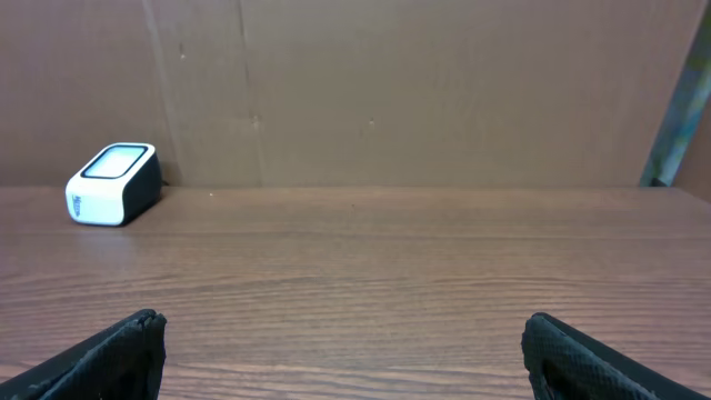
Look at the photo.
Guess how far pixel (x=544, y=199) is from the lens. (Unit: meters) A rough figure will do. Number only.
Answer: 0.59
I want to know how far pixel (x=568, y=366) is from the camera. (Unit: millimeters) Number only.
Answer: 77
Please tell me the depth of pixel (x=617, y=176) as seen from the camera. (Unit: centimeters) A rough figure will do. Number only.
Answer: 62
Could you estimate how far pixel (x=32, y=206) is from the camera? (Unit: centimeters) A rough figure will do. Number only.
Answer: 58
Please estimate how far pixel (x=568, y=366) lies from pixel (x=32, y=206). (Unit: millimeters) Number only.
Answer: 764
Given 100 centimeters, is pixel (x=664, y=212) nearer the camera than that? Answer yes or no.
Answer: Yes
